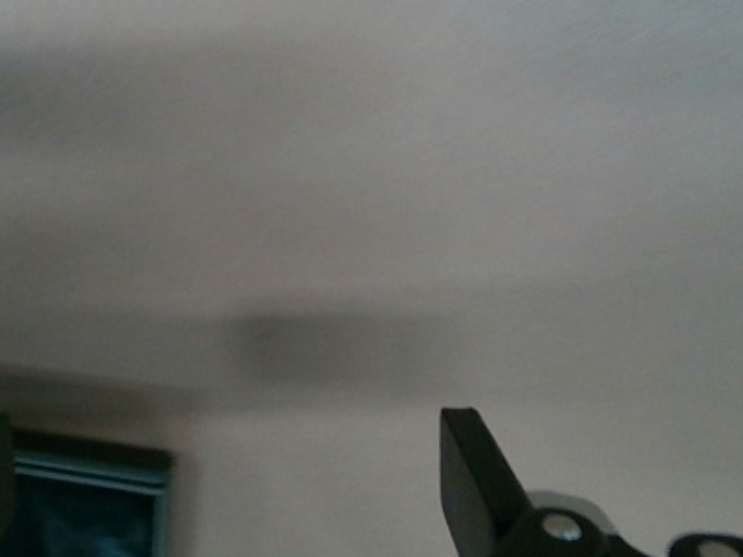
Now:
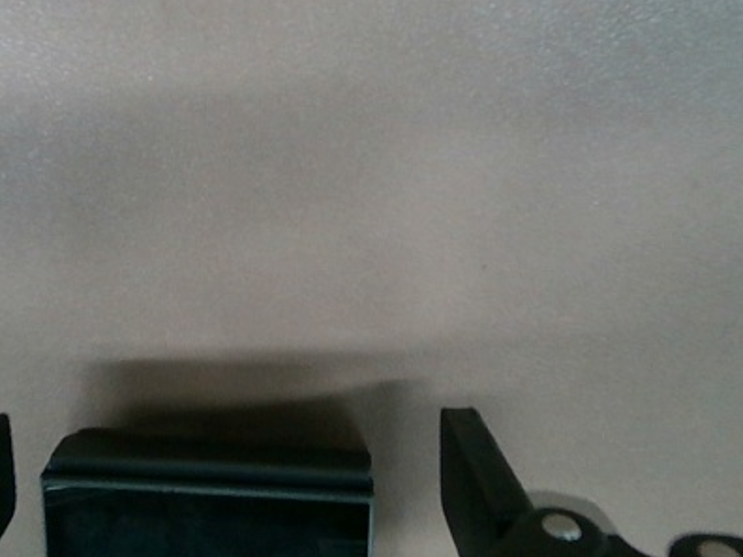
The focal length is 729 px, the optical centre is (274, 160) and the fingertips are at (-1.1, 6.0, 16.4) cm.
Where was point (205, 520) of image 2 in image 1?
[46, 494]
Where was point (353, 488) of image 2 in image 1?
[148, 483]
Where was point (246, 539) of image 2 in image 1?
[74, 511]
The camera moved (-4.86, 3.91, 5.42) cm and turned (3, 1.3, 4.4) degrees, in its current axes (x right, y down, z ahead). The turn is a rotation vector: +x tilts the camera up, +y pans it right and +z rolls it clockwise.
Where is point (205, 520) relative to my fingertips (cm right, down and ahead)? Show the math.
Same point in image 1: (46, 494)
Lens distortion: small
With the camera's turn undone = (46, 494) rotated by (-3, -1.3, -4.4) degrees = (50, 562)
Disparity in x = 50 - 205 = -155 px
Pixels from centre = 50 - 274 = -224 px
Depth = (focal length * move right - pixels from centre * move ahead) / disparity = (729 * (-4.86) - (-224) * 5.42) / (-155) = (-3542.94 - (-1214.08)) / (-155) = -2328.86 / (-155) = 15.0 cm
Right of the camera = (x - centre x) * depth / focal length = (205 - 274) * 15.0 / 729 = -1.4 cm
Down from the camera = (y - centre y) * depth / focal length = (520 - 160) * 15.0 / 729 = 7.4 cm
From the fingertips = (right, down, depth) - fingertips = (-1.4, 7.4, 15.0) - (-1.1, 6.0, 16.4) = (-0.3, 1.4, -1.4) cm
Would closing now pinch that exact spot? maybe
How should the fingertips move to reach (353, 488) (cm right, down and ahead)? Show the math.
Same point in image 1: (148, 483)
Lens distortion: small
With the camera's turn undone = (148, 483) rotated by (-3, -1.3, -4.4) degrees = (155, 541)
Disparity in x = 155 - 353 = -198 px
Pixels from centre = 155 - 274 = -119 px
Depth = (focal length * move right - pixels from centre * move ahead) / disparity = (729 * (-4.86) - (-119) * 5.42) / (-198) = (-3542.94 - (-644.98)) / (-198) = -2897.96 / (-198) = 14.6 cm
Right of the camera = (x - centre x) * depth / focal length = (353 - 274) * 14.6 / 729 = 1.6 cm
Down from the camera = (y - centre y) * depth / focal length = (488 - 160) * 14.6 / 729 = 6.6 cm
From the fingertips = (right, down, depth) - fingertips = (1.6, 6.6, 14.6) - (-1.1, 6.0, 16.4) = (2.7, 0.6, -1.8) cm
Would closing now pinch that exact spot? maybe
